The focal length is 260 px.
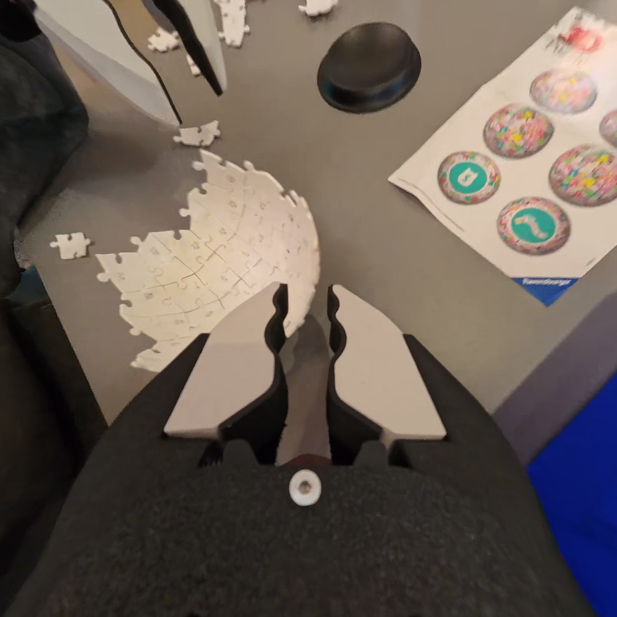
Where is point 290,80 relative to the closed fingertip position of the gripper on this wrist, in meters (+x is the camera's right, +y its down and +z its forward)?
(-0.016, -0.210, 0.107)

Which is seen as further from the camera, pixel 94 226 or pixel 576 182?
pixel 94 226

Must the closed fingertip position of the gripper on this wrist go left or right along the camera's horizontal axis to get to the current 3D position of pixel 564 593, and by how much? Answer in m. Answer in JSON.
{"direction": "right", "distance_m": 0.041}

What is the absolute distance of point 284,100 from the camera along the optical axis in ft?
0.807

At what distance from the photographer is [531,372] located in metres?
0.169

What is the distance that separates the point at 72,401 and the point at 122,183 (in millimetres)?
234

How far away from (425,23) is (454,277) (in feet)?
0.794

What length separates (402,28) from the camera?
9.43 inches

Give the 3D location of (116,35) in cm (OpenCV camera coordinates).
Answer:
(-8.4, -11.9, 11.3)

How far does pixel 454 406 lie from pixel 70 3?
202 mm

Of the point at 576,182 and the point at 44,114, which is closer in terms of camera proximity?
the point at 576,182

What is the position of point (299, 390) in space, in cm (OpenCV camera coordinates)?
(-0.6, 6.1, 19.1)

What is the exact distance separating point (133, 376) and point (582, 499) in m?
0.286

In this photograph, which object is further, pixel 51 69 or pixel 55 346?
pixel 55 346

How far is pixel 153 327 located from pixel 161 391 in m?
0.126

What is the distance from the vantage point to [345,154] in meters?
0.224

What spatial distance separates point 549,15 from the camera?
216 mm

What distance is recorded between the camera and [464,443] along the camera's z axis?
6.1 centimetres

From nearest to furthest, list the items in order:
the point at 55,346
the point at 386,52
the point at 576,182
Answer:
the point at 576,182, the point at 386,52, the point at 55,346

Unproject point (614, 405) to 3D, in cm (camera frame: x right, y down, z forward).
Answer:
(16.6, 5.3, 14.0)

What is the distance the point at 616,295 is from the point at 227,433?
9.76 inches

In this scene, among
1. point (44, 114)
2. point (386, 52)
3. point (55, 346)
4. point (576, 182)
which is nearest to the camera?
point (576, 182)

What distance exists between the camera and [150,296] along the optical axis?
0.596 feet

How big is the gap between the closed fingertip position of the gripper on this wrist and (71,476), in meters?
0.290

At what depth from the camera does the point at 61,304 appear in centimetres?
24.1

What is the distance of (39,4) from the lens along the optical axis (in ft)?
0.326

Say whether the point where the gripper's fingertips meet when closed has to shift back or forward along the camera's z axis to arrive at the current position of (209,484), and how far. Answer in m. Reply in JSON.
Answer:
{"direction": "back", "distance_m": 0.094}
